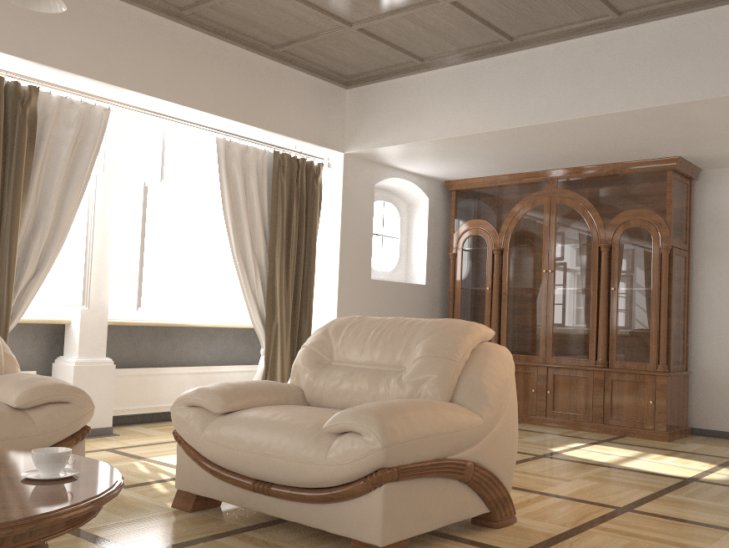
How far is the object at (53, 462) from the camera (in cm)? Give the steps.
Edge pixels: (31, 453), (71, 453)
True size ≈ 11.4 cm
Size in pixels = 71 - 31 = 40 px
Focal length ≈ 740 px
Distance from the camera = focal length × true size / size in pixels = 740 × 11.4 / 40 = 210.9 cm
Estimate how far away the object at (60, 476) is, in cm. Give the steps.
Edge pixels: (21, 476), (78, 473)
True size ≈ 16.5 cm
Size in pixels = √((78 - 21)² + (476 - 473)²) = 57 px
Distance from the camera = focal length × true size / size in pixels = 740 × 16.5 / 57 = 214.2 cm
